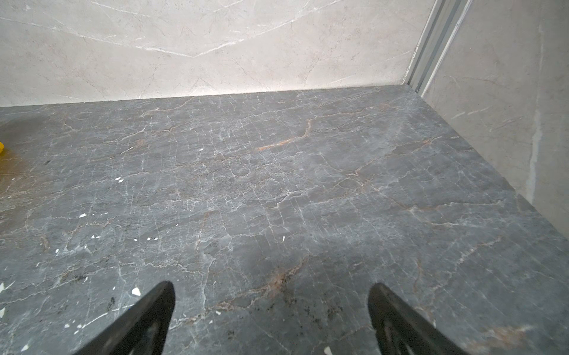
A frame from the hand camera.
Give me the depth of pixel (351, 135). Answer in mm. 294 mm
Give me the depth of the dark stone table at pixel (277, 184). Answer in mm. 240 mm
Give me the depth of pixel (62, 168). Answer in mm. 276 mm
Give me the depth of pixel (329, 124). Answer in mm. 315 mm
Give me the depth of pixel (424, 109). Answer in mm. 330 mm
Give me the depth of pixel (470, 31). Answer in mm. 319 mm
